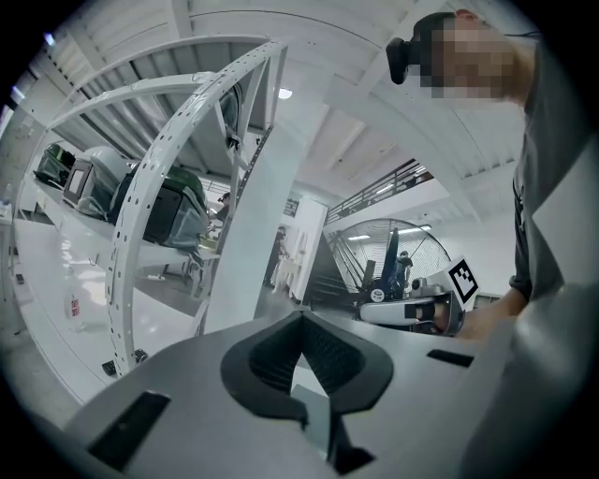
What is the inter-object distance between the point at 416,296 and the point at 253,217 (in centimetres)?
63.3

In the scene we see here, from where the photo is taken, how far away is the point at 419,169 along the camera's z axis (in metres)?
2.406

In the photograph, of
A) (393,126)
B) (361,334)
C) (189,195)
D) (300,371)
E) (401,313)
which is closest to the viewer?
(361,334)

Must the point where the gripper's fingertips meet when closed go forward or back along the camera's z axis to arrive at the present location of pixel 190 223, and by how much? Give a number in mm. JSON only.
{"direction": "forward", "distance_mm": 277}

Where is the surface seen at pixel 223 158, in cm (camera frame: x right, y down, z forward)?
(-34.1, -37.6, 54.1)

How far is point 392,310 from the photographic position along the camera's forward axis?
0.156 metres

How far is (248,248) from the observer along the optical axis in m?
0.618

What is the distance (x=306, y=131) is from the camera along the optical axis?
73.1 centimetres

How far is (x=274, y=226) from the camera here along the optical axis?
2.170 feet

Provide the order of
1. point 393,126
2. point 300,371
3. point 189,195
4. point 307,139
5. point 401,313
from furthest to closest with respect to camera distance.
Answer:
point 393,126
point 307,139
point 300,371
point 189,195
point 401,313

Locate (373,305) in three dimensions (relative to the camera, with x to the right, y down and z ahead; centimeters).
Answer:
(10.2, 8.7, 17.0)

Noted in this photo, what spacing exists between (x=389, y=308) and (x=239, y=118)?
27.43 inches

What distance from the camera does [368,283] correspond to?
661 millimetres

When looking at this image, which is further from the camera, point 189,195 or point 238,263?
point 238,263

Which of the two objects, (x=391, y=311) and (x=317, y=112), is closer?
(x=391, y=311)

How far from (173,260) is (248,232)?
0.344 m

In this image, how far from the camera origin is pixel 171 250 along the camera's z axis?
318mm

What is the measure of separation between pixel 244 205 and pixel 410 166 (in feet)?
12.823

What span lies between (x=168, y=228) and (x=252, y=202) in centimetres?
37.8

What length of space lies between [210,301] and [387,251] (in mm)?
873

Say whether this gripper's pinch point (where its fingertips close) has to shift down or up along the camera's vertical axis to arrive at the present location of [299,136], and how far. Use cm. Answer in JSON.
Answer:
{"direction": "up", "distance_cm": 67.3}

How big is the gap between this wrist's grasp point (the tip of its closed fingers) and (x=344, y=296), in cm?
71.0

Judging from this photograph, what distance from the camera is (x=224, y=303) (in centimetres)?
56.9

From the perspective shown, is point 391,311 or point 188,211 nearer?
point 391,311

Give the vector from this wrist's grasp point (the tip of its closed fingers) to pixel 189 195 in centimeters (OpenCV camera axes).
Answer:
(-33.1, -18.9, 23.7)

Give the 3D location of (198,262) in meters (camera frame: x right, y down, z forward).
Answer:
(-0.318, 0.065, 0.395)

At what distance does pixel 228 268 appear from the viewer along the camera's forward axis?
1.924ft
